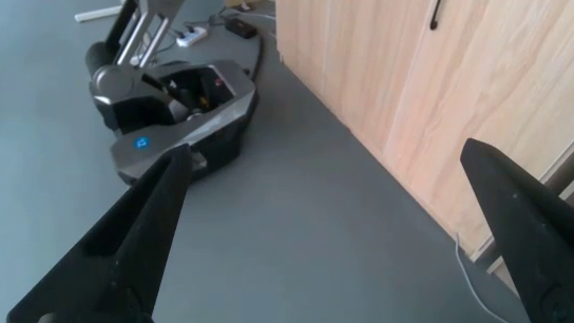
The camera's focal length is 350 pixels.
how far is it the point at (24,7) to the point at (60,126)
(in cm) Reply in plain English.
Measured point to point, the point at (24,7) and the point at (60,126) are 110.5 cm apart.
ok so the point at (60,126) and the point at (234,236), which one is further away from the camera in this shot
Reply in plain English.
Of the point at (60,126) and the point at (234,236), the camera is farther from the point at (60,126).
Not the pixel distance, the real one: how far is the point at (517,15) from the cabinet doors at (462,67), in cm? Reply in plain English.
Straight-line distance, the point at (517,15) to the cabinet doors at (462,67): 15.3 cm.
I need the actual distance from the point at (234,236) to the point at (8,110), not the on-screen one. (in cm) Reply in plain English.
The estimated distance from the point at (8,110) to the point at (234,236) is 114.7 cm.
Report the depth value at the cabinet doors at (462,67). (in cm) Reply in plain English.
In this image, the depth of the cabinet doors at (462,67) is roughly 79.4 cm.
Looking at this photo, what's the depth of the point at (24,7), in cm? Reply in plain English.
Along the camera's viewing axis, the point at (24,7) is 198.5 cm out.
